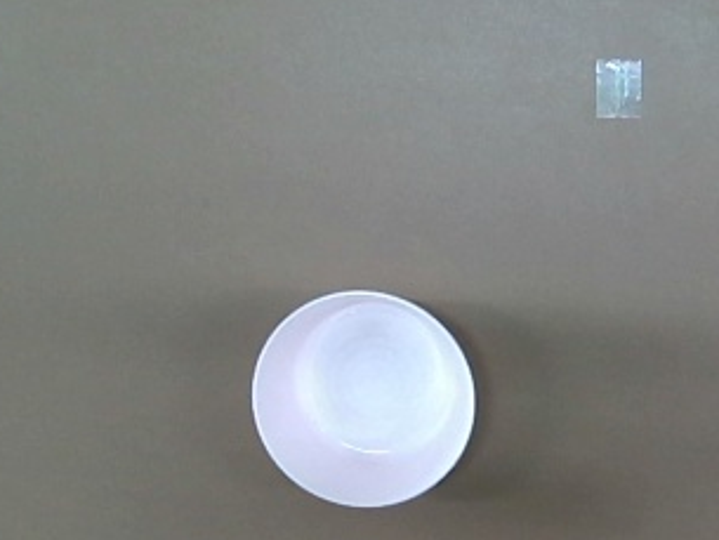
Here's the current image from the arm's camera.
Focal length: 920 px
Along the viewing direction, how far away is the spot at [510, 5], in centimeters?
49.4 cm from the camera.
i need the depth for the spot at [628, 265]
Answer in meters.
It's about 0.501 m away.
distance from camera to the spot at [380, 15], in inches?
Somewhere near 19.9 in.
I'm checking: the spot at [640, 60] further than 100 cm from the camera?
No
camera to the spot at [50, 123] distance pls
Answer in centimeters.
About 54.7 cm.
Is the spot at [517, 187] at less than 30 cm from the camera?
No
